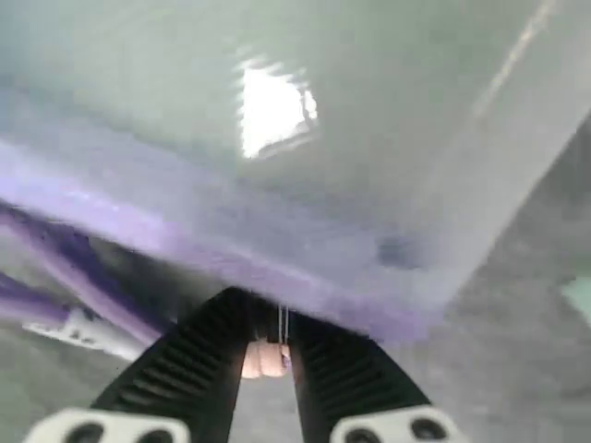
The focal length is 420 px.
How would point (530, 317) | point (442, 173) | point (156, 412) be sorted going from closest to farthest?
point (156, 412)
point (442, 173)
point (530, 317)

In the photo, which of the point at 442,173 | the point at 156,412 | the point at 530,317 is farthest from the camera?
the point at 530,317

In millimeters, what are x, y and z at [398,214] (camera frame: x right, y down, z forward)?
(25, -2, 110)

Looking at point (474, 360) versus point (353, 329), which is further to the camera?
point (474, 360)

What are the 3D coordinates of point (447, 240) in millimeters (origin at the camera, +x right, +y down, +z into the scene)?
(39, 5, 115)

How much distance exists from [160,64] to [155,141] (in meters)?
0.018

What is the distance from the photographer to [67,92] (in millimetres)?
91

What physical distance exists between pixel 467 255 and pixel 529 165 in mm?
29

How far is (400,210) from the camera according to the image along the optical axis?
0.109 m

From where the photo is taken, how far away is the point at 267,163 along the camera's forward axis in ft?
0.331

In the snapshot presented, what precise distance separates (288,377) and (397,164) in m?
0.081

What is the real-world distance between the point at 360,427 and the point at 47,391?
11.4 cm

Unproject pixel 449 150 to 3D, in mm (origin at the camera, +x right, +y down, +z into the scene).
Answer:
(35, -17, 102)

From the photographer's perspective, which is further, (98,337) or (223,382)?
(98,337)

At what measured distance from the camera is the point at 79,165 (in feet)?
0.322

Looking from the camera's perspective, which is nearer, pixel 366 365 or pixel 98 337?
pixel 366 365

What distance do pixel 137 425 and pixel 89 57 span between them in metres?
0.073

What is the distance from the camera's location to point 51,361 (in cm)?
12.9

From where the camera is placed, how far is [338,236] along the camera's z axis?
11.3 centimetres

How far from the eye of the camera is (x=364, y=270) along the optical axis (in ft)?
0.385

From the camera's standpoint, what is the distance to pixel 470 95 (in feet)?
0.313

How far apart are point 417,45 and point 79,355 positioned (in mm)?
129

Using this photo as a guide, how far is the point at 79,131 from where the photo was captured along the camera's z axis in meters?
0.096
